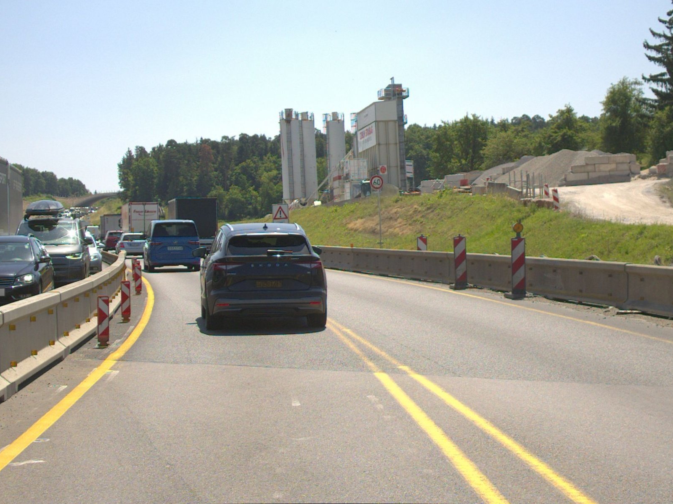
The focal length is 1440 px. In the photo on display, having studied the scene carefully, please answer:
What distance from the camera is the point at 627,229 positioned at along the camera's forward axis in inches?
2307

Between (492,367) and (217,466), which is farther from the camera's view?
(492,367)

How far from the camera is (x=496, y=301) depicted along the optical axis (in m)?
28.4

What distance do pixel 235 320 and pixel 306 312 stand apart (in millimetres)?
1094

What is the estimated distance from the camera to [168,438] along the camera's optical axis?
35.1 feet

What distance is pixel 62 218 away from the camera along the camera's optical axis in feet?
121

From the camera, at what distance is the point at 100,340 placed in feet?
67.2

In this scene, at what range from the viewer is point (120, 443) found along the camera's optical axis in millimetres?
10415

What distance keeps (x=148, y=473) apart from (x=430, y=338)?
34.8ft

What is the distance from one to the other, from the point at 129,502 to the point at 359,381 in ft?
21.0

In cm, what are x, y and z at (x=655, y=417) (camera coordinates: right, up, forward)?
(254, -131, 1150)

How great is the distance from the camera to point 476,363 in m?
16.1

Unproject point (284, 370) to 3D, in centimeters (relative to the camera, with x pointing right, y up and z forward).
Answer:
(-56, -127, 1559)

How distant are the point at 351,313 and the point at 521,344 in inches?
276

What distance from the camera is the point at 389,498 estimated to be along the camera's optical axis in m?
8.20

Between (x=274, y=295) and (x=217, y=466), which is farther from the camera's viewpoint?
(x=274, y=295)

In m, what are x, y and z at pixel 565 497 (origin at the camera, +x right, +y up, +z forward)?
(1.28, -1.37, 8.10)

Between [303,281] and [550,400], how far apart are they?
24.7 ft

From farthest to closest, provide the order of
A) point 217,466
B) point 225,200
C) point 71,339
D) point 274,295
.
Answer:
point 225,200 > point 274,295 > point 71,339 > point 217,466

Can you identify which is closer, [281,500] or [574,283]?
[281,500]

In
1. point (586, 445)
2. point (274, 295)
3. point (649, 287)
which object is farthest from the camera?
point (649, 287)

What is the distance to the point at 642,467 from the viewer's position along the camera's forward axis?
913 cm

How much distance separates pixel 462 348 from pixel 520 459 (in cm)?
856
